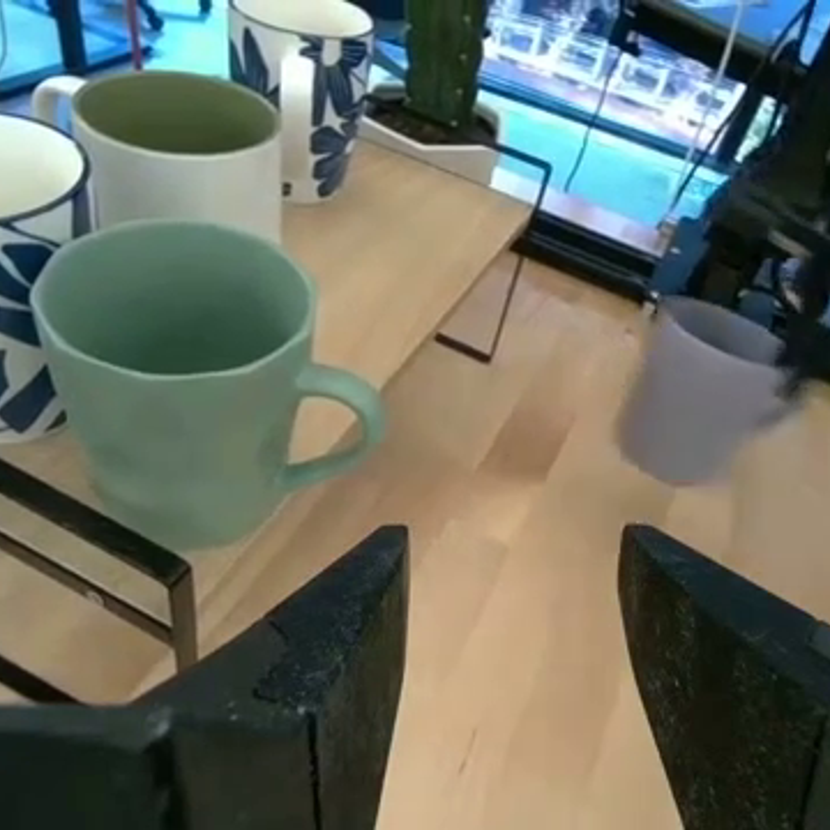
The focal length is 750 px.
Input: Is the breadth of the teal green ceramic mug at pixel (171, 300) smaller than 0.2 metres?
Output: yes
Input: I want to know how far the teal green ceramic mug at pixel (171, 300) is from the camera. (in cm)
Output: The depth is 27.6 centimetres.
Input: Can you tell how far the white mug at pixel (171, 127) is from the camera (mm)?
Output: The depth is 378 millimetres.
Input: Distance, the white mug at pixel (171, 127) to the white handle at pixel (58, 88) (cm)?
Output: It comes to 5.3 centimetres.
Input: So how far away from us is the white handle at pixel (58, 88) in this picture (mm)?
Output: Looks like 355 millimetres.
